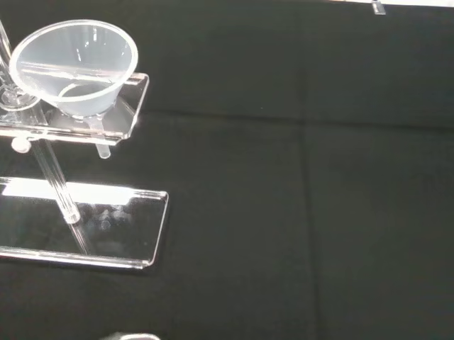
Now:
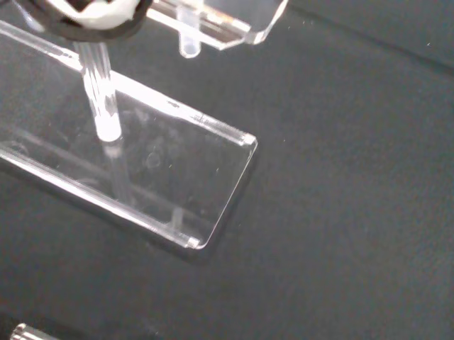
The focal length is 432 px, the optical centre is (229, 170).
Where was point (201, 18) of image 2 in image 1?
[104, 135]
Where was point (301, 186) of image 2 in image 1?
[203, 210]
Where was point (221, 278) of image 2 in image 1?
[168, 277]
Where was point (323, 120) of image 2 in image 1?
[205, 168]
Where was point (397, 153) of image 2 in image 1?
[256, 173]
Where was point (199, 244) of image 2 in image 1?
[148, 262]
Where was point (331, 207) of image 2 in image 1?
[224, 216]
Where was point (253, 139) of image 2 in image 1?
[165, 192]
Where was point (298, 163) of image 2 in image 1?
[197, 197]
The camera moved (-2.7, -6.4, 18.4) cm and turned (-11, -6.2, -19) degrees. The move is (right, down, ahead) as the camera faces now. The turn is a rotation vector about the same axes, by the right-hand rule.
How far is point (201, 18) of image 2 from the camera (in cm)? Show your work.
Same point in image 1: (104, 135)
Lens distortion: small
Corrected for the turn = (104, 135) rotated by (11, 6.2, 19) degrees = (181, 20)
Shift in x = 181 - 201 = -20 px
Pixels from centre = 181 - 229 = -48 px
Depth = (focal length * move right - pixels from centre * move ahead) / shift = (432 * (-2.7) - (-48) * 18.4) / (-20) = (-1166.4 - (-883.2)) / (-20) = -283.2 / (-20) = 14.2 cm
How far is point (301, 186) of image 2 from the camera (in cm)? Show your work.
Same point in image 1: (203, 210)
Lens distortion: small
Corrected for the turn = (203, 210) rotated by (11, 6.2, 19) degrees = (251, 125)
Shift in y = 125 - 186 = -61 px
Pixels from centre = 125 - 170 = -45 px
Depth = (focal length * move down - pixels from centre * move ahead) / shift = (432 * (-6.4) - (-45) * 18.4) / (-61) = (-2764.8 - (-828)) / (-61) = -1936.8 / (-61) = 31.8 cm
